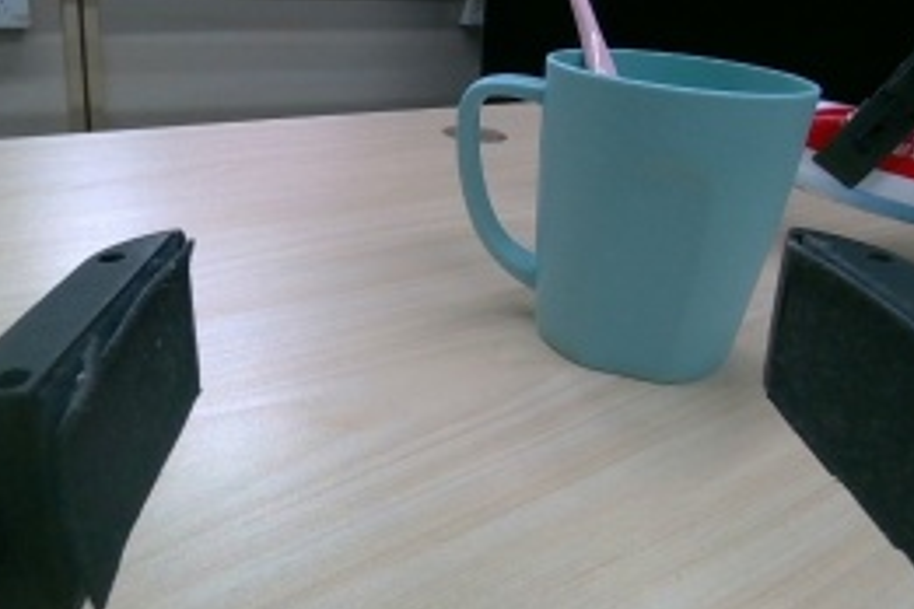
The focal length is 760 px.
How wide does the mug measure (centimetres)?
10.9 centimetres
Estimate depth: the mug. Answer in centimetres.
23.3 centimetres
